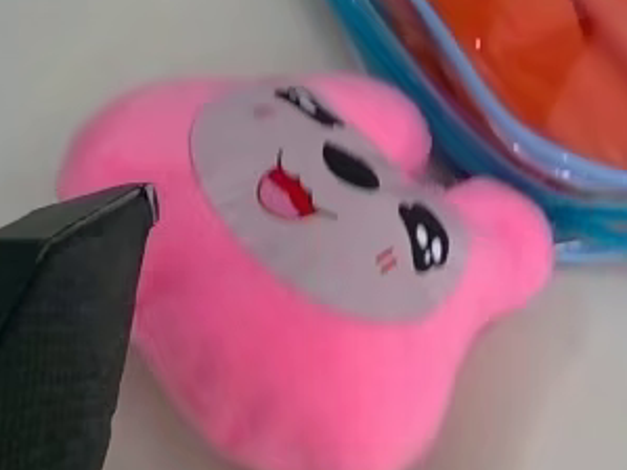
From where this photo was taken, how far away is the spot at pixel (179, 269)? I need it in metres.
0.155 metres
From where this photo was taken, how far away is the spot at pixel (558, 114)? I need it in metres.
0.213 metres
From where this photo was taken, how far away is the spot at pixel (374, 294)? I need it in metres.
0.153 metres
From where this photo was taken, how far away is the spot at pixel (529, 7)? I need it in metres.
0.226 metres
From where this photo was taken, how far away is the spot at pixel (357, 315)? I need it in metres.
0.151 metres
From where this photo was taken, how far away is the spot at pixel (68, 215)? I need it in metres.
0.087 metres
